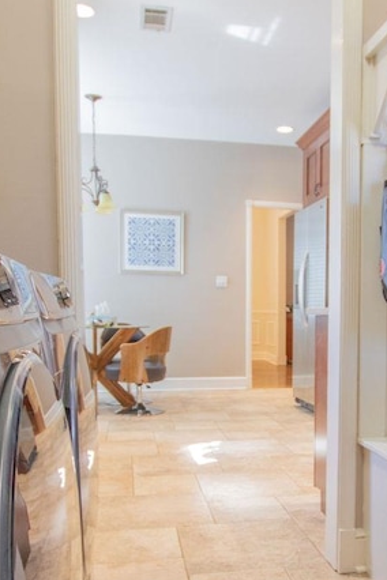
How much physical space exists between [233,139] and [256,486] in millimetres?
4589

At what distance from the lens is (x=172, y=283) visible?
681 centimetres

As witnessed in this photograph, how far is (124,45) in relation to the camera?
475 centimetres

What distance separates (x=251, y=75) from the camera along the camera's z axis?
5108 mm

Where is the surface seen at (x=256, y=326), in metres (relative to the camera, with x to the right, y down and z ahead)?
(0.99, 0.58, 9.51)

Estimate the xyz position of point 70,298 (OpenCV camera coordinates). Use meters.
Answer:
(-0.33, 0.03, 1.80)

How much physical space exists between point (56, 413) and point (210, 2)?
358cm

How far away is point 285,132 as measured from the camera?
6.59 metres

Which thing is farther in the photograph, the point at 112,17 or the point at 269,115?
the point at 269,115

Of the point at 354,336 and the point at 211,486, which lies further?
the point at 211,486

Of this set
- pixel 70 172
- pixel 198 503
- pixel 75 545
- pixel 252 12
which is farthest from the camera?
pixel 252 12

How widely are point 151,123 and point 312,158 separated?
177cm

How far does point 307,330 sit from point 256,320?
425 cm

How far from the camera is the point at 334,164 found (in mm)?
2178

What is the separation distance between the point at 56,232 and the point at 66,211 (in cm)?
7

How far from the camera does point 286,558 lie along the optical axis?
2175 mm

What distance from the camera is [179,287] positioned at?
682 centimetres

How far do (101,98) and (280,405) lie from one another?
3.11 metres

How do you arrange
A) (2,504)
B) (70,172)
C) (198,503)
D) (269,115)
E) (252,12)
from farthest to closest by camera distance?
1. (269,115)
2. (252,12)
3. (198,503)
4. (70,172)
5. (2,504)

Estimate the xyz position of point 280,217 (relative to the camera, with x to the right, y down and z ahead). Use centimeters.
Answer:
(128, -102, 914)

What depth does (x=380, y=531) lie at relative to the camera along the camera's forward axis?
1914 millimetres

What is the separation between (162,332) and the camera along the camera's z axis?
5.14m

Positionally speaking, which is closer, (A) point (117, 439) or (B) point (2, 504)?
(B) point (2, 504)
